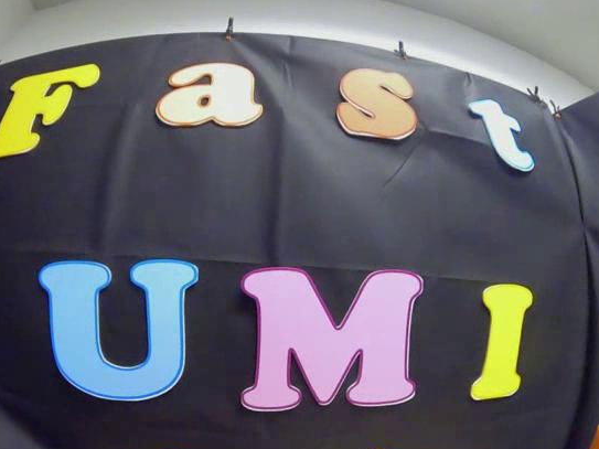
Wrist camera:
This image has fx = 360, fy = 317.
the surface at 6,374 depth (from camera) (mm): 506
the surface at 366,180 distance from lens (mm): 765
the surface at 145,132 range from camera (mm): 721
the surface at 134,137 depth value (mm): 710
